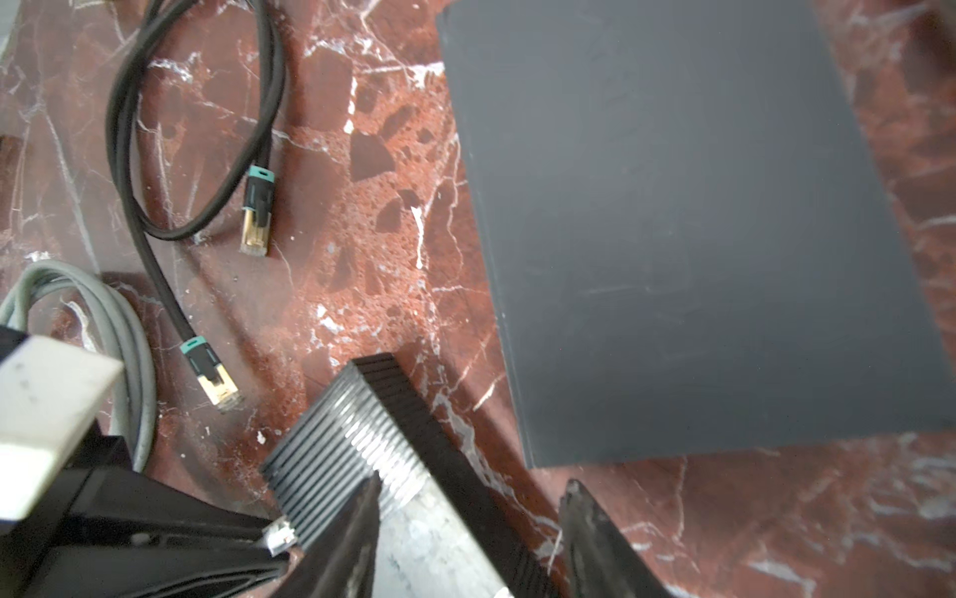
| side shift to align with the flat dark grey box near (698,232) (meters) | right: 0.07 |
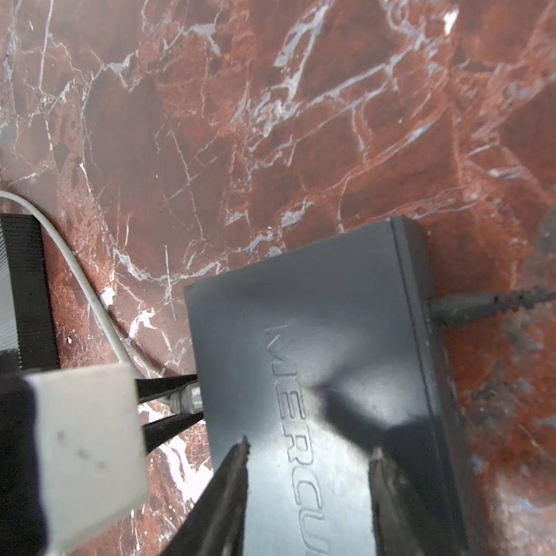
| side shift to align with the plug near (187,397) (meters) | left: 0.06 |
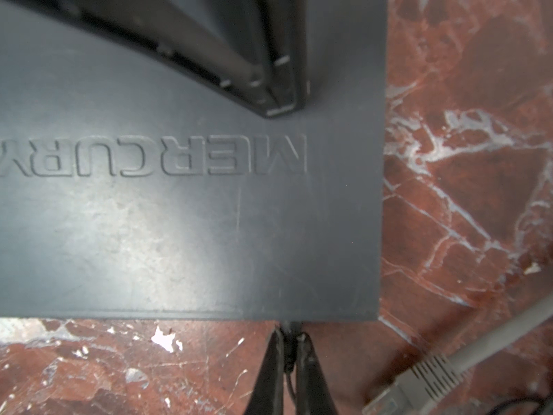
| side shift to align with the black switch near (164,222) (meters) | left: 0.04 |
